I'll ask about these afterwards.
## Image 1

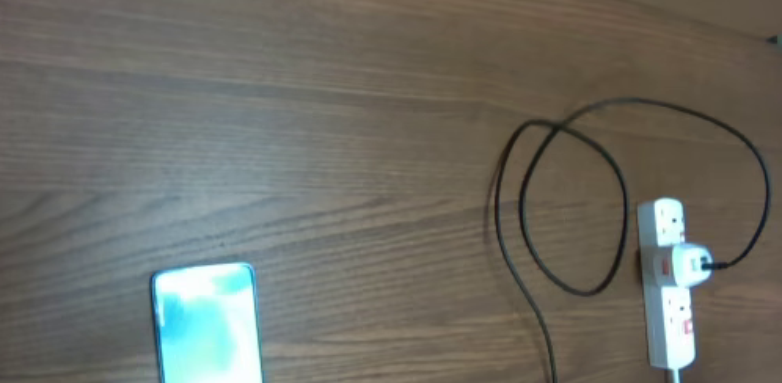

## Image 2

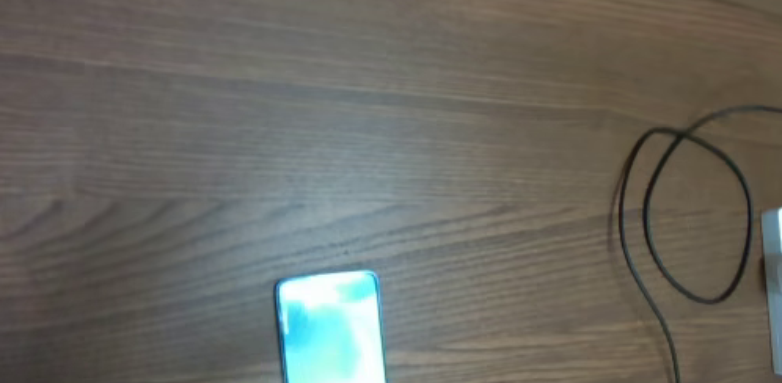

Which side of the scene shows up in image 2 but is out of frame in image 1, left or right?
left
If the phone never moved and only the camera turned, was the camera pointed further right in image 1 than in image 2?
yes
